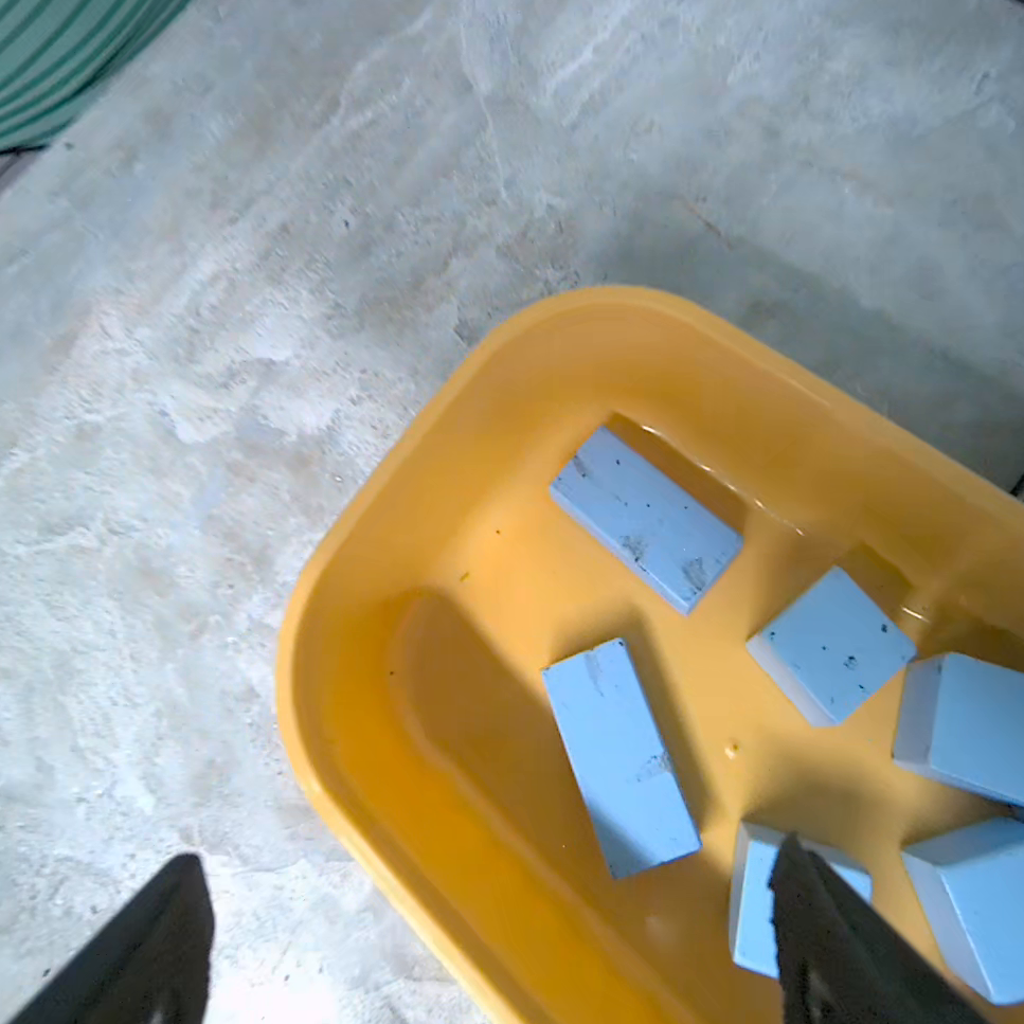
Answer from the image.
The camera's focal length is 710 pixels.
The width across the blue block at column 616, row 496 works out to 29 millimeters.
Of the two, the matte pale-blue brick at column 998, row 883 and the blue block at column 616, row 496, the one nearest the camera is the matte pale-blue brick.
The distance separating the blue block at column 616, row 496 and the matte pale-blue brick at column 998, row 883 is roughly 135 millimeters.
